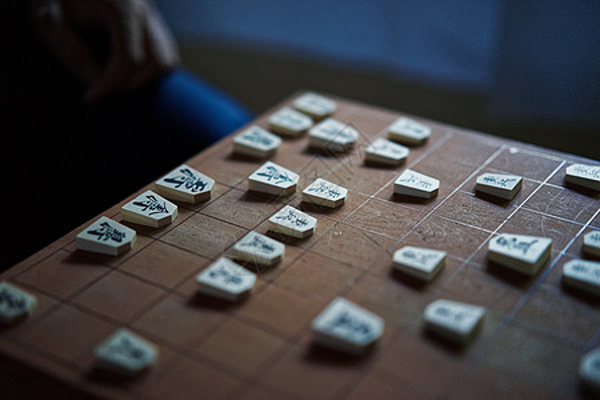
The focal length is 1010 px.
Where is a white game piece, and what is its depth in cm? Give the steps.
Location: (347, 327)
Edges: (312, 323), (382, 331)
Span in the image = sqrt((382 - 312)**2 + (331 - 323)**2) = 70 px
Physical span ~ 2.8 cm
Distance from the camera = focal length * physical span / span in the image = 1010 * 2.8 / 70 = 40.4 cm
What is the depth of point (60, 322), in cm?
41.7
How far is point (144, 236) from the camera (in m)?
0.469
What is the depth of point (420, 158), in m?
0.540
